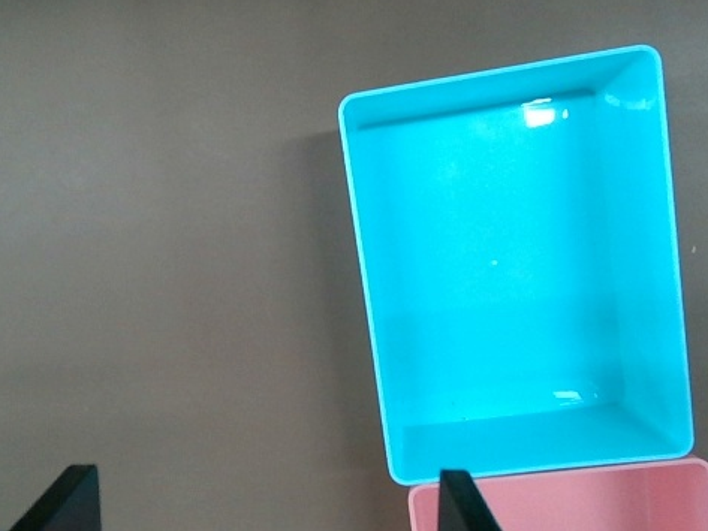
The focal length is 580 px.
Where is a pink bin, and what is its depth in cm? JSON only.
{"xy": [635, 516], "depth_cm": 56.1}
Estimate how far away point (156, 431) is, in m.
0.601
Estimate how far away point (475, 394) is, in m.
0.567
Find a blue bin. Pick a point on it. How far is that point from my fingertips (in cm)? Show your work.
Where the fingertips would meet: pixel (274, 482), depth: about 16.4 cm
Blue bin: pixel (512, 202), depth: about 54.5 cm
Ahead = object depth - fingertip depth = 54.5 - 16.4 = 38.1 cm
Right of the fingertips: about 20.0 cm
Down from the fingertips: about -12.5 cm
Distance = sqrt(ahead^2 + right^2 + down^2) = sqrt(38.1^2 + 20.0^2 + (-12.5)^2) = 44.8 cm
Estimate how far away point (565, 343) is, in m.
0.553
